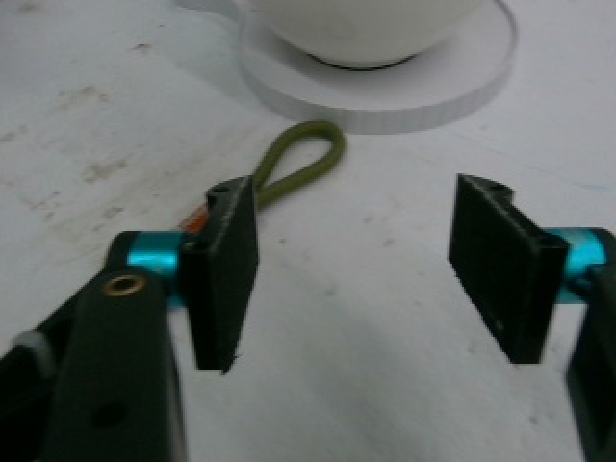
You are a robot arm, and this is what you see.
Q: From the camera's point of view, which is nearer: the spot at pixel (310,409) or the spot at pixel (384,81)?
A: spot at pixel (310,409)
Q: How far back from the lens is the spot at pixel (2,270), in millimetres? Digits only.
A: 182
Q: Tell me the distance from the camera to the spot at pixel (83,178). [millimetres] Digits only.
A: 212
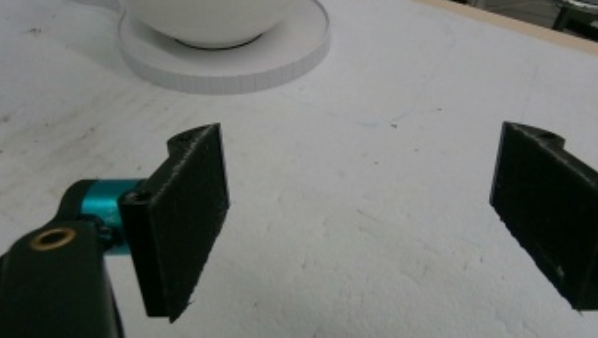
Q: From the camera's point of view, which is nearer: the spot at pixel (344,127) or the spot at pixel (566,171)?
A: spot at pixel (566,171)
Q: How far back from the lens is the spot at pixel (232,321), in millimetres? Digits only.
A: 164
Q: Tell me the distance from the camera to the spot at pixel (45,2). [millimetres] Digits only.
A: 360
